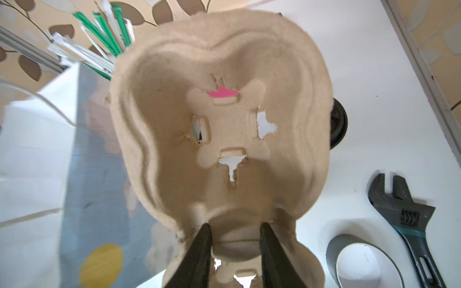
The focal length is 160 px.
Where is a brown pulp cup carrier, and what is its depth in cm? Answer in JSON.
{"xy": [247, 51], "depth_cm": 6.8}
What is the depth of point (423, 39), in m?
0.374
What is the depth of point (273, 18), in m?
0.061
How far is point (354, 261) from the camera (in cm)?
26.9
